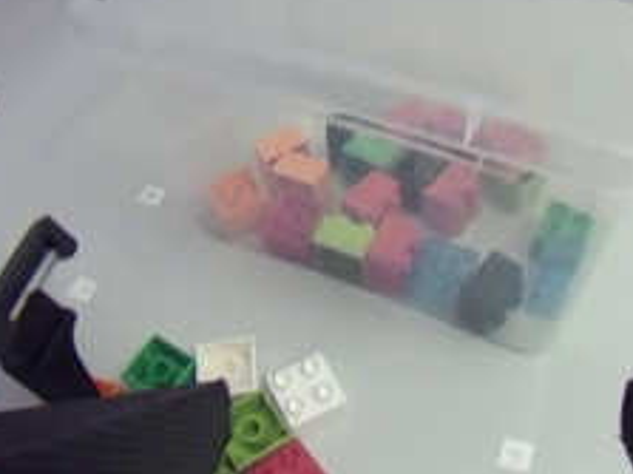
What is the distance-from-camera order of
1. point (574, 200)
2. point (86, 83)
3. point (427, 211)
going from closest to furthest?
point (574, 200), point (427, 211), point (86, 83)

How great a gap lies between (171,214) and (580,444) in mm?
294

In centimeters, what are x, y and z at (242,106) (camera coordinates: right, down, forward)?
(-3.3, -5.7, 28.0)

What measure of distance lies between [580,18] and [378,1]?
12.8cm

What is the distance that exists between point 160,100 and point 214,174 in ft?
0.174

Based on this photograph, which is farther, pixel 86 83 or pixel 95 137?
pixel 86 83

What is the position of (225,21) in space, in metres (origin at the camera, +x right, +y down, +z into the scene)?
(-0.059, -0.131, 0.380)

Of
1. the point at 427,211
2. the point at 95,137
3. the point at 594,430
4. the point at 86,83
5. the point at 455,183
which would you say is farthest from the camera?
the point at 86,83

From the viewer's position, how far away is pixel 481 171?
0.761 feet

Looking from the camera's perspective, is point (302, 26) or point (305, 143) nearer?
point (305, 143)

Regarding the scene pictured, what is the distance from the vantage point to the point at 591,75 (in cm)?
34.2

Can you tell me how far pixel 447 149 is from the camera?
0.758 ft

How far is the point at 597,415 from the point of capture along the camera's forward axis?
30.1cm

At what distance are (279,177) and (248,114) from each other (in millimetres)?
42

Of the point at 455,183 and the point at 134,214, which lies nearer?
the point at 455,183

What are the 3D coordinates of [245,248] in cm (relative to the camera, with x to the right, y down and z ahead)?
(-4.5, 0.7, 40.5)

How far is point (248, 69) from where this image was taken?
0.237 meters

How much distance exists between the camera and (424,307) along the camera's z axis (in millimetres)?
347

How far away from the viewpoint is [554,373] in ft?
1.054

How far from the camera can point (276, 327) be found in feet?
1.200

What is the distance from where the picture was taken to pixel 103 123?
50.9 centimetres

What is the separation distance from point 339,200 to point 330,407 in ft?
0.331

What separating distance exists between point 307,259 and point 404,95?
18.2cm
